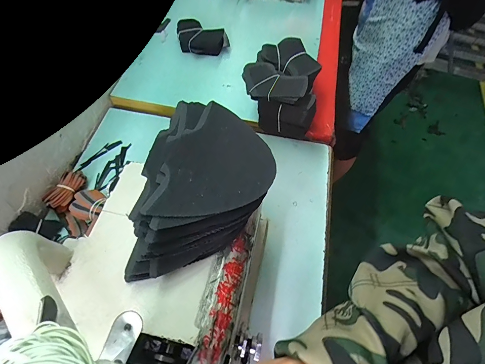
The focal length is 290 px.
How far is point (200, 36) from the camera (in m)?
0.763
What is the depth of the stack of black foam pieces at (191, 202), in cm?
38.6
